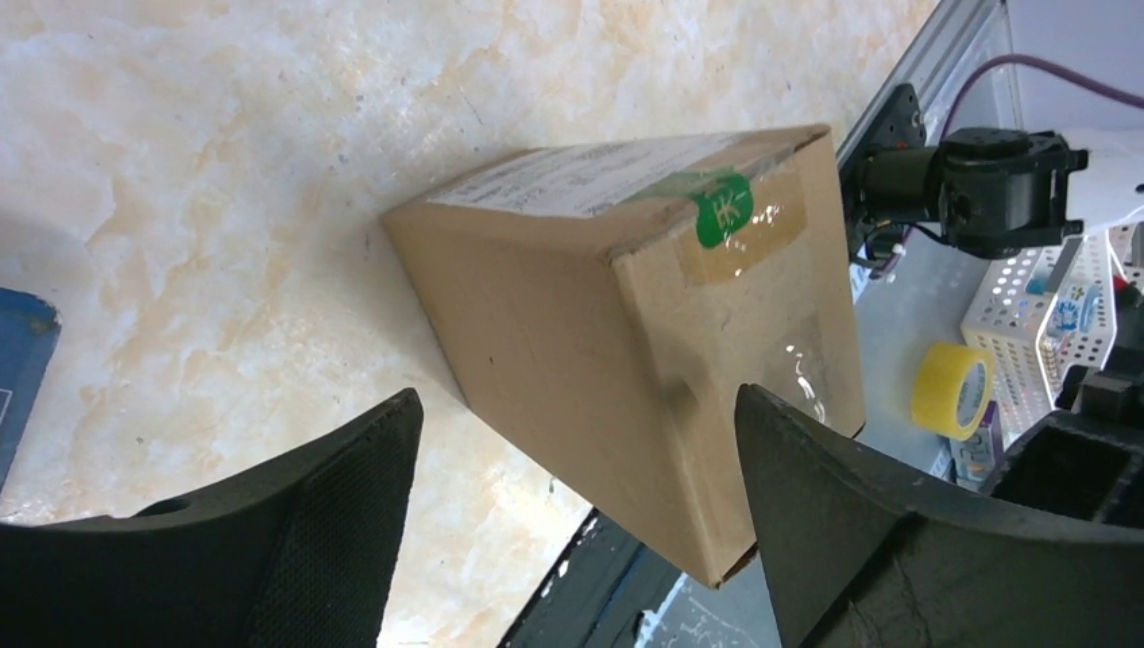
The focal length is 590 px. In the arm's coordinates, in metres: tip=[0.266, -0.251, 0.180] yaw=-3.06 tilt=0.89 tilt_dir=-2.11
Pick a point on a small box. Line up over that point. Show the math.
Small box: pixel (594, 353)
Spot straight below the gripper: (380, 312)
Error right in the picture ≈ 0.014 m
Error up in the picture ≈ 0.008 m (measured in the arm's xy plane; from this camera angle, the point appears below the landing spot)
Picture right, in the arm's axes = (cos(yaw), sin(yaw)) = (cos(-3.06), sin(-3.06)) = (-0.997, -0.082)
Picture up, in the arm's axes = (-sin(yaw), cos(yaw)) = (0.082, -0.997)
Move = error right × picture right + error up × picture up = 0.014 × (-0.997, -0.082) + 0.008 × (0.082, -0.997) = (-0.013, -0.009) m
Goal = tip + move = (0.266, -0.251) + (-0.013, -0.009) = (0.253, -0.260) m
Length of the move = √((-0.013)² + (-0.009)²) = 0.016 m
Lined up before the move (within 0.02 m)? 0.016 < 0.02, so yes
